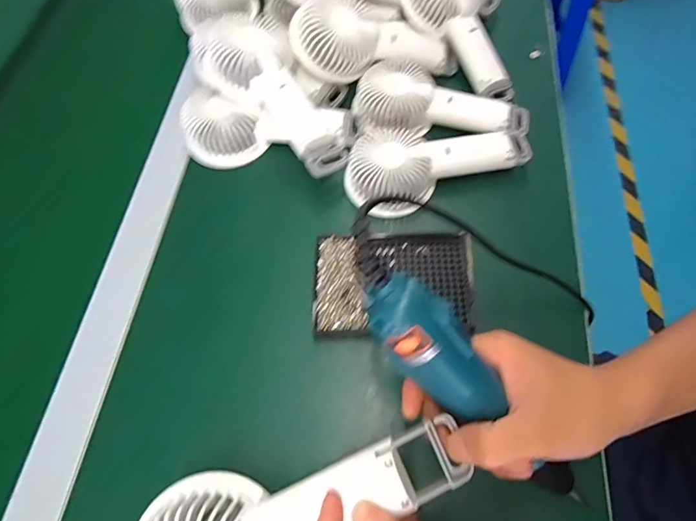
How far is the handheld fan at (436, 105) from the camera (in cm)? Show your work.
Edge pixels: (352, 102), (529, 114)
True span ≈ 19.0 cm
Span in pixels = √((529 - 352)² + (114 - 102)²) = 177 px
Focal length ≈ 430 px
Distance = focal length · true span / span in pixels = 430 · 19.0 / 177 = 46.2 cm
